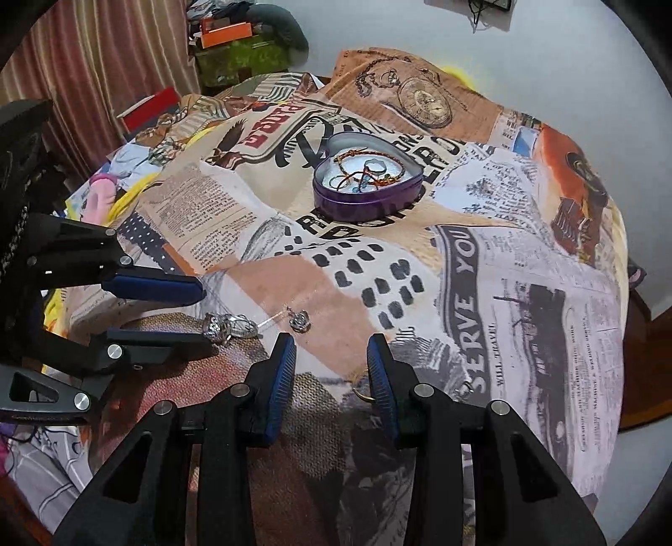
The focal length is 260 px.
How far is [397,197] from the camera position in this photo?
8.40 inches

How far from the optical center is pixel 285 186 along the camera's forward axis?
0.248 meters

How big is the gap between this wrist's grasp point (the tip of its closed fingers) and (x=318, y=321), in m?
0.016

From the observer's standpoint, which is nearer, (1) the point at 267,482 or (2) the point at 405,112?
(1) the point at 267,482

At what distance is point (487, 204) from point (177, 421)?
0.293 m

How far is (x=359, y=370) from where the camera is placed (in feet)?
0.397

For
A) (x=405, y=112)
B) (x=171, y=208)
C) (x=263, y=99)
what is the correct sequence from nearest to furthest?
(x=171, y=208) → (x=405, y=112) → (x=263, y=99)

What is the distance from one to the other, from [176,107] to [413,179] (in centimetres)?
103.3

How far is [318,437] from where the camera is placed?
0.096m

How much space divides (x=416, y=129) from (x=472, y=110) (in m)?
0.220

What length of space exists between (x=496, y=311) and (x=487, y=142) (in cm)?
47.7

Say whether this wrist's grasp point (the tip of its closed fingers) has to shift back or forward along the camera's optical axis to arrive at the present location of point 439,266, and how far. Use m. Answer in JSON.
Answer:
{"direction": "forward", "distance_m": 0.024}

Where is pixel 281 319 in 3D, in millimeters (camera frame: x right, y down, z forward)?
(-24, 22, 132)

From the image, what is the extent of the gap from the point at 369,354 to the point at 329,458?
0.165ft

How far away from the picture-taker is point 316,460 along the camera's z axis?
8.8cm

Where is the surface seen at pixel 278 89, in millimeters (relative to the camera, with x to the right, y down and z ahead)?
(-189, -719, 787)

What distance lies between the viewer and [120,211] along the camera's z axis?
0.431m

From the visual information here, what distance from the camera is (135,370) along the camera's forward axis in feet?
0.322

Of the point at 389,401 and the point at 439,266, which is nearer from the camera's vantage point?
the point at 389,401

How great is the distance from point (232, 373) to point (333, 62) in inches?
66.69

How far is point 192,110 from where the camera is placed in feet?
2.263

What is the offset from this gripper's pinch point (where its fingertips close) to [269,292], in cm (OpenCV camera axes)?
(-3.3, -2.8, 1.2)

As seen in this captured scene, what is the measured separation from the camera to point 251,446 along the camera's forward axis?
65 mm

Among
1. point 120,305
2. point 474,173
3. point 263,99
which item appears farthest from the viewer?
point 263,99

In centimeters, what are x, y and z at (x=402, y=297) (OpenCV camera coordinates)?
(4.3, 1.1, 14.5)

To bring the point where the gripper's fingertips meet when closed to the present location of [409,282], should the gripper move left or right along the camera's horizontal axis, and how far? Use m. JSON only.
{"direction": "right", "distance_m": 0.047}
